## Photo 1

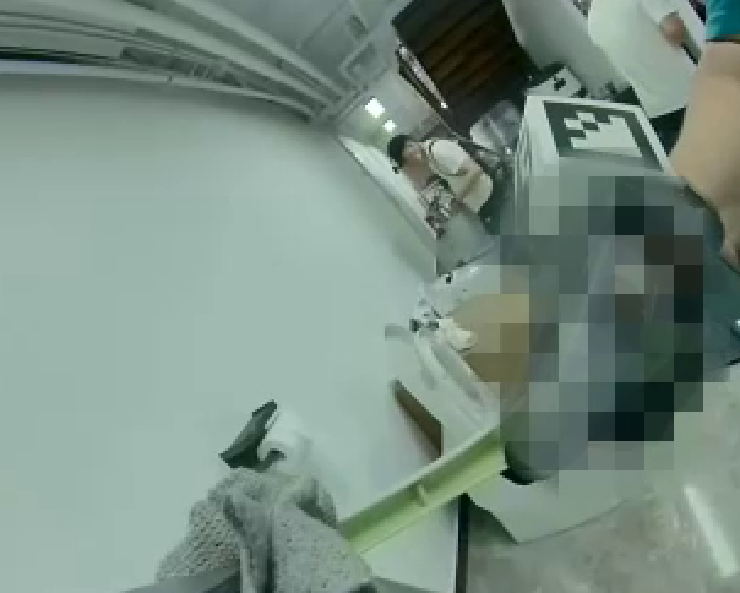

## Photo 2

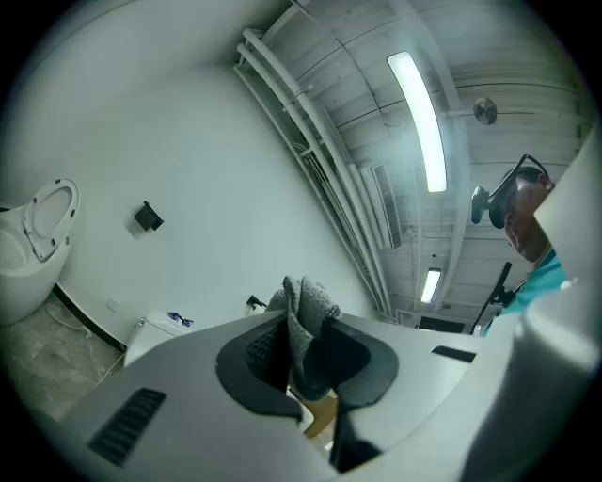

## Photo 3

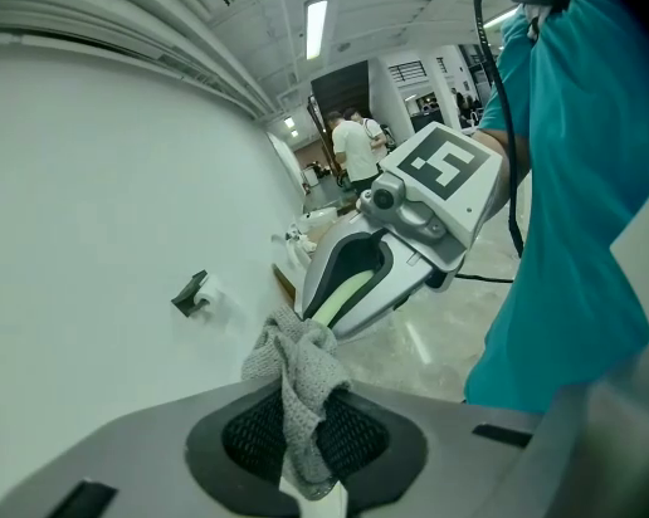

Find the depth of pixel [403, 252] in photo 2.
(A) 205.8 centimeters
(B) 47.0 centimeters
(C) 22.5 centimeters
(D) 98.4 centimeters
(A) 205.8 centimeters
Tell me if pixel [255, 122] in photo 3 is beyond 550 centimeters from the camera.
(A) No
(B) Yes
(A) No
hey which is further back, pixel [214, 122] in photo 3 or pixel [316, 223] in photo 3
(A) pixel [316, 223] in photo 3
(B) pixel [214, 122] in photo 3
(A) pixel [316, 223] in photo 3
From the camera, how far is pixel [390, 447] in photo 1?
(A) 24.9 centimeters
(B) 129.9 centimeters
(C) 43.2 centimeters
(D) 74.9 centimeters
(B) 129.9 centimeters
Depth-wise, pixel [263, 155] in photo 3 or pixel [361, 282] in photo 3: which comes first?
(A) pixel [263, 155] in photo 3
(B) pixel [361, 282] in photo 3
(B) pixel [361, 282] in photo 3
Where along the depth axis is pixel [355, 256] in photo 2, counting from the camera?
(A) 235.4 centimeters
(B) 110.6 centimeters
(A) 235.4 centimeters
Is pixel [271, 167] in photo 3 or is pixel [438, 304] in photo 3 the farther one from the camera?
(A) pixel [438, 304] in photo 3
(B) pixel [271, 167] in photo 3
(B) pixel [271, 167] in photo 3
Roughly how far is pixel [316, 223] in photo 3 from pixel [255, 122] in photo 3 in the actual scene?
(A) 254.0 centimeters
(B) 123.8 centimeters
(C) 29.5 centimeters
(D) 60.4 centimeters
(A) 254.0 centimeters
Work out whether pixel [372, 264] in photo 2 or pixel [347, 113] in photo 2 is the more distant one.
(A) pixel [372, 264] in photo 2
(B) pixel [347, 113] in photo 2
(A) pixel [372, 264] in photo 2
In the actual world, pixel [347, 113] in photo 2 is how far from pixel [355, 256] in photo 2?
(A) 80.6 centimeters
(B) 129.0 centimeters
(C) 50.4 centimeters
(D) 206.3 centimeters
(D) 206.3 centimeters
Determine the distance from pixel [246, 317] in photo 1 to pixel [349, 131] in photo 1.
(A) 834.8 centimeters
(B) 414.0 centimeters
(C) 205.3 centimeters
(B) 414.0 centimeters
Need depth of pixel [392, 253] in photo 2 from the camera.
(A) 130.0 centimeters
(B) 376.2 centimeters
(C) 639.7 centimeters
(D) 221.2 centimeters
(D) 221.2 centimeters
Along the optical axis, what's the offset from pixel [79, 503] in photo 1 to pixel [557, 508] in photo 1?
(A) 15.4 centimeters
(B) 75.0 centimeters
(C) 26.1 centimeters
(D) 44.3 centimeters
(B) 75.0 centimeters
